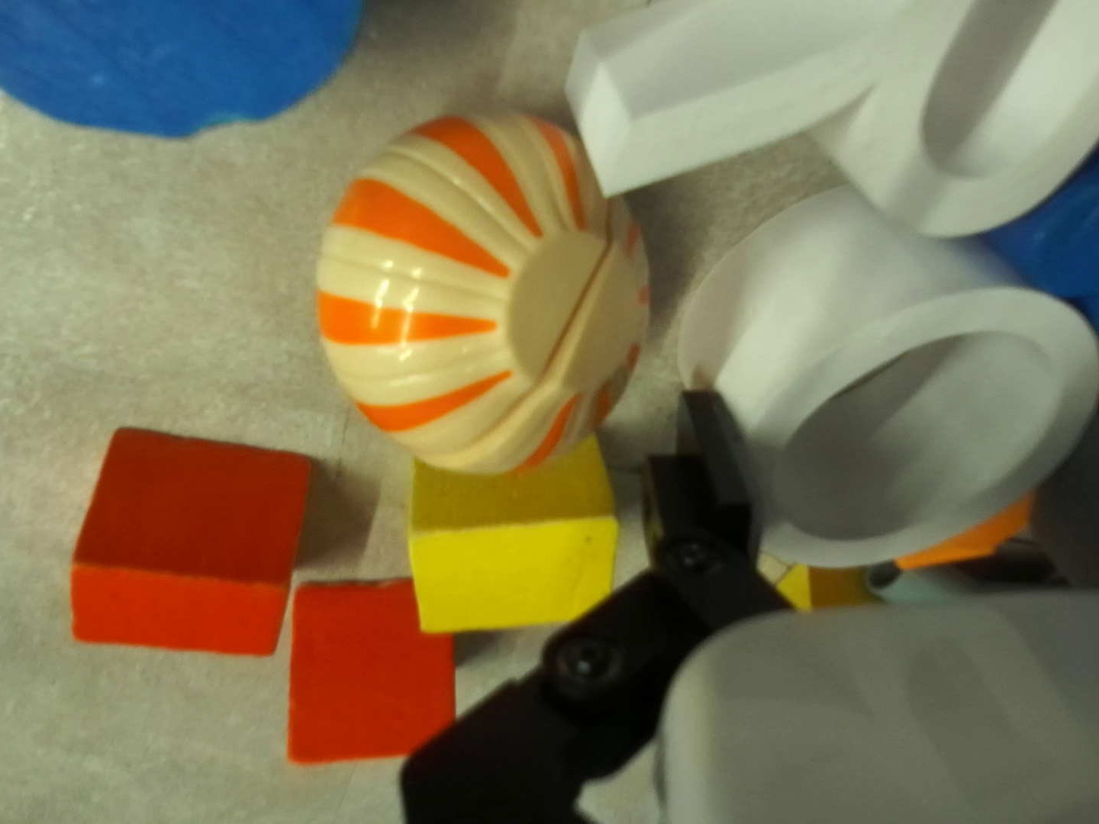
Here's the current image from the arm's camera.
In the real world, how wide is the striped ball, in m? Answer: about 0.048 m
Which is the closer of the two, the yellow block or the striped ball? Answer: the striped ball
